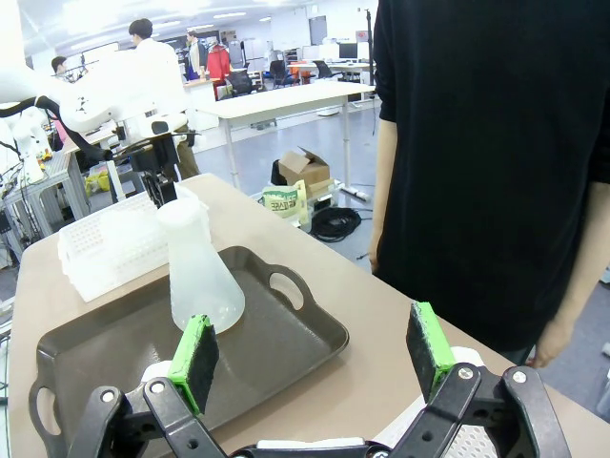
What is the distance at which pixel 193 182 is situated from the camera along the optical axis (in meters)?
0.914

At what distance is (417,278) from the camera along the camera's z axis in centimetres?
57.7

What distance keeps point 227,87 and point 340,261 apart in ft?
17.397

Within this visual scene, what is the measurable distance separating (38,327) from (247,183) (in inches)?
110.97

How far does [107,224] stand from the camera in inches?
22.01

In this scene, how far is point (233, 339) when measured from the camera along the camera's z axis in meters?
0.429

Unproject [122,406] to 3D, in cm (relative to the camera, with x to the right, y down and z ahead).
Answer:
(-5.3, 4.9, 8.1)

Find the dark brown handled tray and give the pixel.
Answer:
(285, 328)

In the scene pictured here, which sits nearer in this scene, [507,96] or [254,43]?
[507,96]

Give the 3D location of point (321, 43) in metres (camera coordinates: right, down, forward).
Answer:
(0.313, -3.870, 6.154)

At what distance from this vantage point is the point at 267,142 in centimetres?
425.6

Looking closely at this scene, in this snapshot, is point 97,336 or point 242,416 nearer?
point 242,416

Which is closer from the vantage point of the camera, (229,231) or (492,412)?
(492,412)

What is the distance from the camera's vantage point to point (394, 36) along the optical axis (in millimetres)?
445

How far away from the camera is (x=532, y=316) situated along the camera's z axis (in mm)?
445

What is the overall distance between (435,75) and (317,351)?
380mm

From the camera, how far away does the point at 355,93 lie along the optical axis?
2092mm

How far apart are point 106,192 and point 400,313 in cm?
371.5
